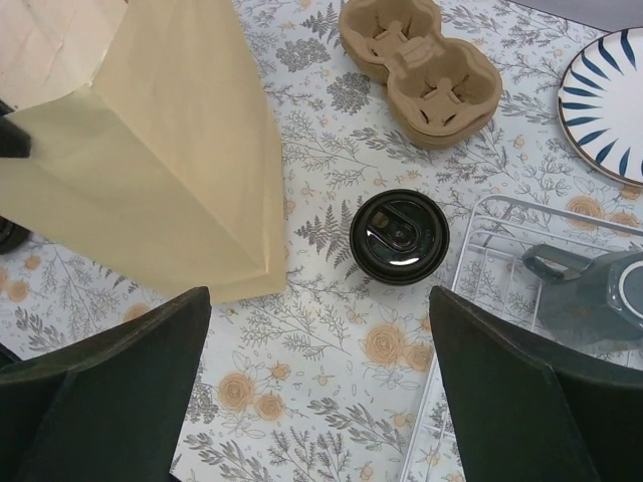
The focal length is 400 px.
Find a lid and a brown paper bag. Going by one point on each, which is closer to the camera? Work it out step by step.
Lid: pixel (398, 228), depth ≈ 35.0 cm
Brown paper bag: pixel (151, 175), depth ≈ 22.4 cm
Compare the depths: 22.4 < 35.0
Closer to the camera: brown paper bag
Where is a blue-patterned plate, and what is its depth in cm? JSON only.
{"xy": [601, 87], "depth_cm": 45.7}
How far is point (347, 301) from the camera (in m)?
0.444
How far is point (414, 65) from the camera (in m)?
0.429
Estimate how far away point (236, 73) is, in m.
0.340
